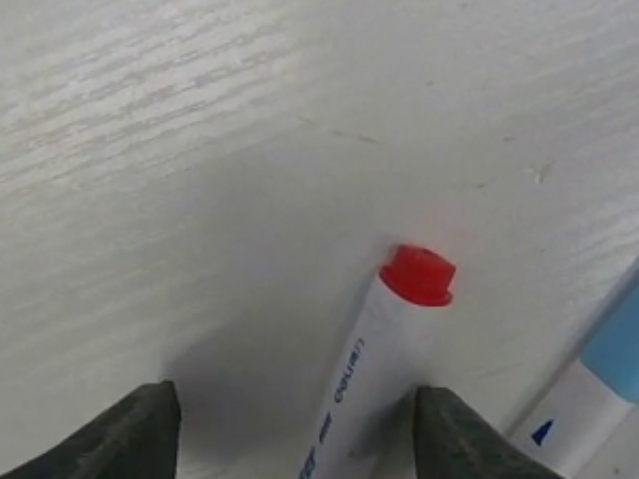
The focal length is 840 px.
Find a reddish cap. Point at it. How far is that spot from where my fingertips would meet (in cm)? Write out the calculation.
Where the fingertips would meet: pixel (292, 400), depth ≈ 14.9 cm
Reddish cap: pixel (416, 271), depth ≈ 14.0 cm
Forward = object depth - fingertip depth = 14.0 - 14.9 = -0.9 cm
Right of the fingertips ≈ 2.1 cm
Down from the fingertips ≈ -2.3 cm
Straight-line distance = √(forward² + right² + down²) = √((-0.9)² + 2.1² + (-2.3)²) = 3.2 cm
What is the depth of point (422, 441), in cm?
13.3
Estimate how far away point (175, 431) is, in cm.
14.8
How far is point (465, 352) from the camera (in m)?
0.146
